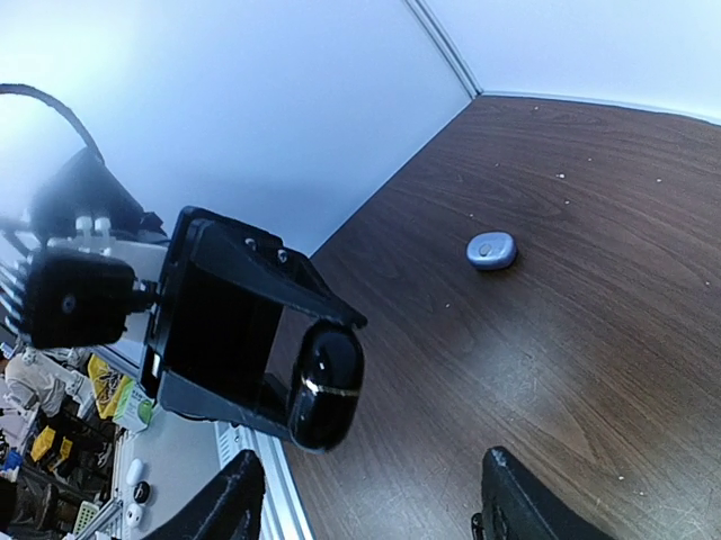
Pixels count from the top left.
If the gripper were to line up with the earbud at pixel (327, 383), would it shift left or right? -> Left.
Say the depth of the earbud at pixel (327, 383). Use inches. A rough figure will do. Spell it out. -> Five inches.
